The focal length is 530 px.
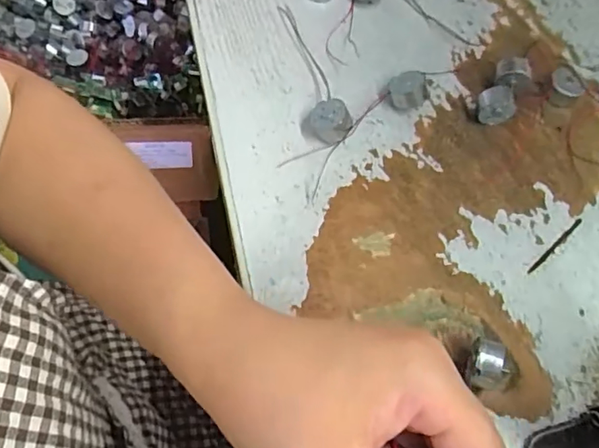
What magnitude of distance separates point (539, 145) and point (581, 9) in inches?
5.67

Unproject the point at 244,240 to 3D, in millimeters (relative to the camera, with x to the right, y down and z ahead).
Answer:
(-32, 10, 303)

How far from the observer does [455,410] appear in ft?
0.563

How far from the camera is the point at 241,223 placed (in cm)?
30.5

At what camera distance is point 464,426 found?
172 millimetres

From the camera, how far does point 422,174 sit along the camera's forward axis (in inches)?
12.71

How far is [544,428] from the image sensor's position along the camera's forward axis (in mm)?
263

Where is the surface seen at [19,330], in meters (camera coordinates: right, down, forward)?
(-0.110, 0.042, 0.208)

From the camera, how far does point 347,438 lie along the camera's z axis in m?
0.166

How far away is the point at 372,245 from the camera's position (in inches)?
11.89

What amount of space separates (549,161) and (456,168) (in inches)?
2.43

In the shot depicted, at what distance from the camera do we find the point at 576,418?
0.875 ft

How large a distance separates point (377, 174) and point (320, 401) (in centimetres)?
18.3

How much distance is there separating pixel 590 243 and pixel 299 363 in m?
0.225

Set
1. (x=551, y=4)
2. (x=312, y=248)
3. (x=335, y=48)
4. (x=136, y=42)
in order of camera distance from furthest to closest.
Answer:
(x=136, y=42)
(x=551, y=4)
(x=335, y=48)
(x=312, y=248)

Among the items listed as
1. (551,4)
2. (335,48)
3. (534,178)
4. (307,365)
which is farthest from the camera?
(551,4)

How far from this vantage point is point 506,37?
1.250 feet

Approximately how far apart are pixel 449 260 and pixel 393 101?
0.108m

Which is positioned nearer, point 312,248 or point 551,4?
point 312,248

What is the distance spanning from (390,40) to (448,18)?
2.06 inches

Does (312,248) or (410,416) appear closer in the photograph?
(410,416)

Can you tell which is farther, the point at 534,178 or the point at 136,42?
the point at 136,42

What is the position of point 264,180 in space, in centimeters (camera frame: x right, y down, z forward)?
(-2.1, -2.6, 31.3)
